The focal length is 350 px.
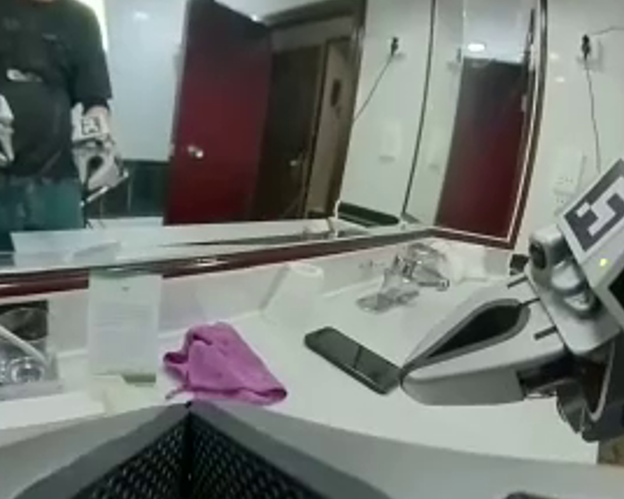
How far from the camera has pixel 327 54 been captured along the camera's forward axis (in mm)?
1835

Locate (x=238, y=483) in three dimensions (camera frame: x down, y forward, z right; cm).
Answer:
(6.1, 8.2, -1.5)

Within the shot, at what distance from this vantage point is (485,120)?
138.2 cm

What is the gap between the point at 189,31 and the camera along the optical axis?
59.98 inches

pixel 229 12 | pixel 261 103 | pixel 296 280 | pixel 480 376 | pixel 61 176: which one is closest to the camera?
pixel 480 376

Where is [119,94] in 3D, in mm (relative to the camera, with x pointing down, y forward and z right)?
(-1018, 1883, -1177)

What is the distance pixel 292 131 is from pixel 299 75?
337 millimetres

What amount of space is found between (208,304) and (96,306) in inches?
8.87

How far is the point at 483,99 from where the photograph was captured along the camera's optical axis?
1.373m

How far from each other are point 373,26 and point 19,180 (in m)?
1.698

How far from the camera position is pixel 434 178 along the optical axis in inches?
62.38

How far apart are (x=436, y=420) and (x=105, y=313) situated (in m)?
0.478

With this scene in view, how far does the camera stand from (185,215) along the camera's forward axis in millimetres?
1877

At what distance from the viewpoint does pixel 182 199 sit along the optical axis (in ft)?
6.003

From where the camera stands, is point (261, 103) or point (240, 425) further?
point (261, 103)

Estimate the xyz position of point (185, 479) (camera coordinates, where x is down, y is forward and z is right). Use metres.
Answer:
(0.071, 0.093, -0.033)

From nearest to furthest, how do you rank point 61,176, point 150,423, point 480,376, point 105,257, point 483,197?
point 150,423 < point 480,376 < point 105,257 < point 61,176 < point 483,197

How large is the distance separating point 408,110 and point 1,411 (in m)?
1.735

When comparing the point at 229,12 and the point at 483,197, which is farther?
the point at 229,12

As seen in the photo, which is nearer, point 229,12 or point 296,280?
point 296,280

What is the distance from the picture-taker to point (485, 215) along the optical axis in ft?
4.664

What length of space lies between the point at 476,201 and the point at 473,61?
55.5cm

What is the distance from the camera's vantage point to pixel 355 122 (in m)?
1.767
